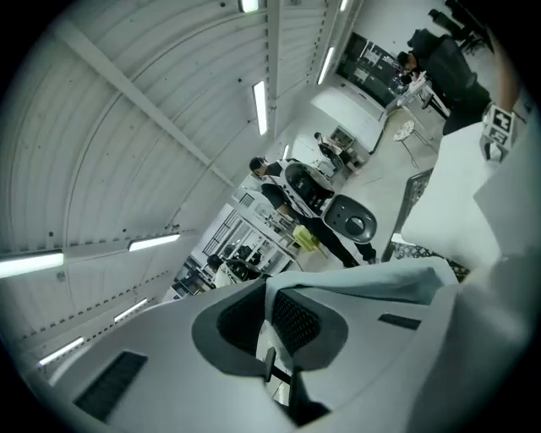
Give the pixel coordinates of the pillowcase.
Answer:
(373, 283)

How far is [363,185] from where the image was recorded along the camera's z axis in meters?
2.459

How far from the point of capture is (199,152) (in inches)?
67.03

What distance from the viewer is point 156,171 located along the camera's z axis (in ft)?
4.622

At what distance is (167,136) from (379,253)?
2.967 metres

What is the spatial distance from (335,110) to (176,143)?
13.426 feet

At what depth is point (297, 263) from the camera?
2.949 metres

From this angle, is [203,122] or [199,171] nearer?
[203,122]

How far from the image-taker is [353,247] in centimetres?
164.3

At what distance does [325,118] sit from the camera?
2.990 m

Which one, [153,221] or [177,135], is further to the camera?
[153,221]

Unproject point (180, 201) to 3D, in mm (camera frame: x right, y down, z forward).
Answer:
(-1793, -313, 2318)

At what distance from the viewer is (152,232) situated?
6.585 ft

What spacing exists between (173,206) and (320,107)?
14.877ft

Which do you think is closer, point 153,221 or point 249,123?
point 153,221

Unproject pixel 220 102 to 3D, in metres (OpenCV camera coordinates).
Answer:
(-0.717, -1.739, 1.479)

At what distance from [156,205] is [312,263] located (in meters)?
3.093

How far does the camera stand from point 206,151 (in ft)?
6.749
